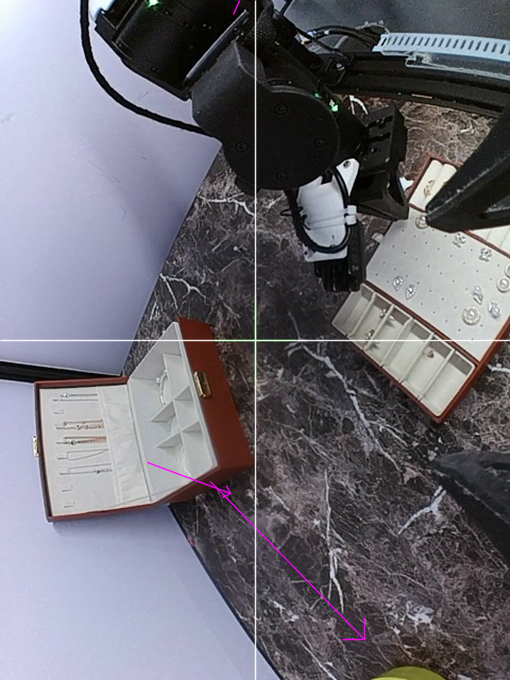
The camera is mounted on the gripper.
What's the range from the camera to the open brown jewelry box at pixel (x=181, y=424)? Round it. I'd say 20 inches.
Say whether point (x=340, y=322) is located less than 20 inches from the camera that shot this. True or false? true
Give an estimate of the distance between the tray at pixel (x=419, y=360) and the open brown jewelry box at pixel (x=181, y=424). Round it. Looks like 14 inches.
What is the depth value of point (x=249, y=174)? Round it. 7 inches or so.
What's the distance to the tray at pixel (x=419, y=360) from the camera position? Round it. I'd estimate 12 inches.
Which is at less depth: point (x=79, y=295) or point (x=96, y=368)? Closer: point (x=79, y=295)
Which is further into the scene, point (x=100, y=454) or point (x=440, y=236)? Point (x=100, y=454), by depth.
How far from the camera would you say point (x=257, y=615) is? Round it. Roughly 16 inches from the viewpoint.
